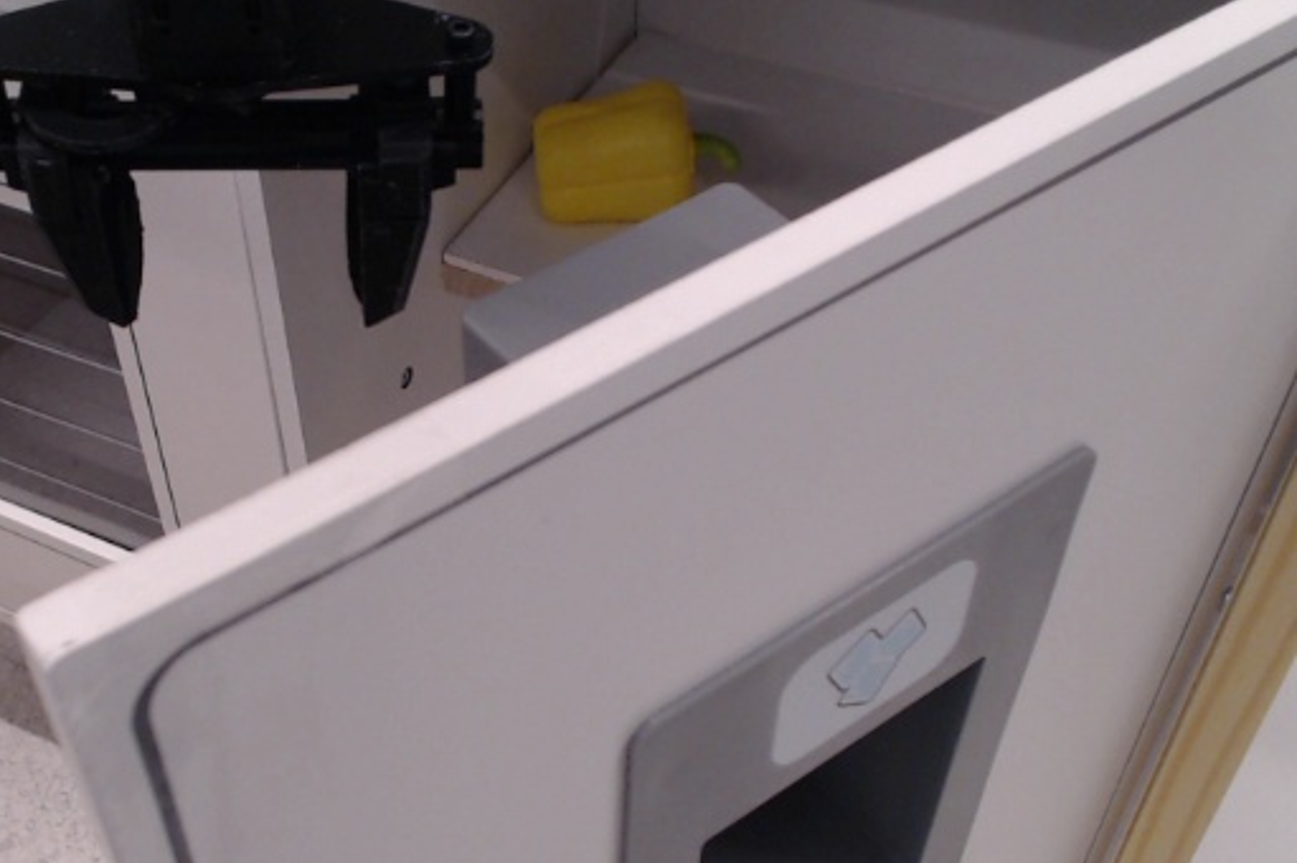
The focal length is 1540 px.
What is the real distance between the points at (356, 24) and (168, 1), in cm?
4.0
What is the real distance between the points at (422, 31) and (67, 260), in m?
0.087
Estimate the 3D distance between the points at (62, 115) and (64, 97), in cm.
0.3
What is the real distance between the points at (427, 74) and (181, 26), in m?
0.046
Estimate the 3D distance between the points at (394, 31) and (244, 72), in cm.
3.1
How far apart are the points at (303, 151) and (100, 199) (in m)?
0.041
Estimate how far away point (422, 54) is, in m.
0.292
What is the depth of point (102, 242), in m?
0.314
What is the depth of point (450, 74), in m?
0.292
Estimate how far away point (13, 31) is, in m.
0.291
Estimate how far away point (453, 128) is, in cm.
30.7
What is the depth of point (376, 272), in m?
0.325
